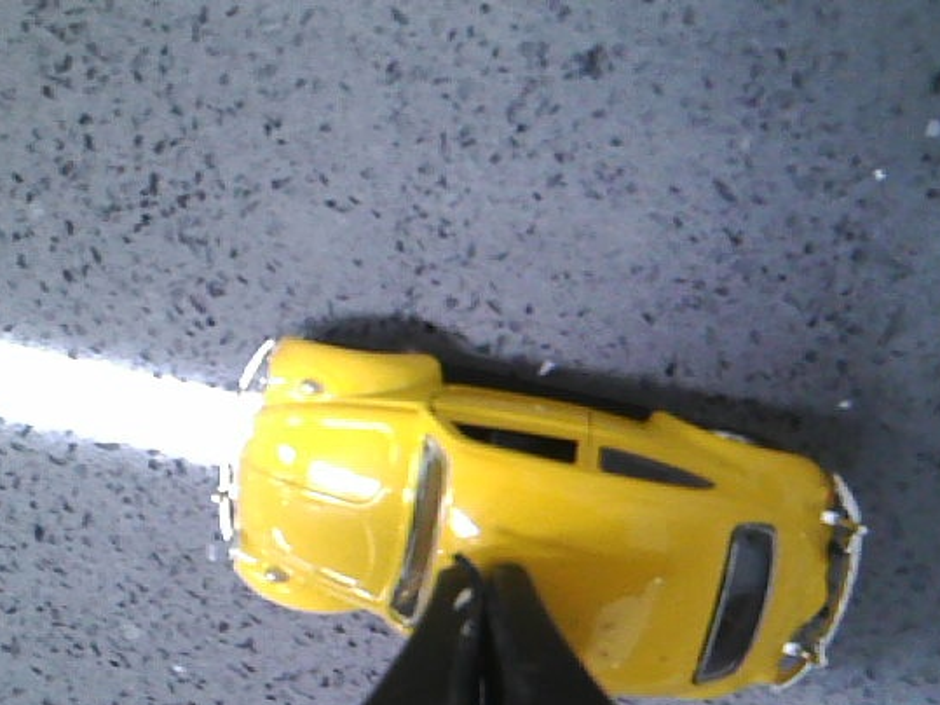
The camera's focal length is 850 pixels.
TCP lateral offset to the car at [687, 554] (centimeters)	2.9 right
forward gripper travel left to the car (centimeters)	1.4
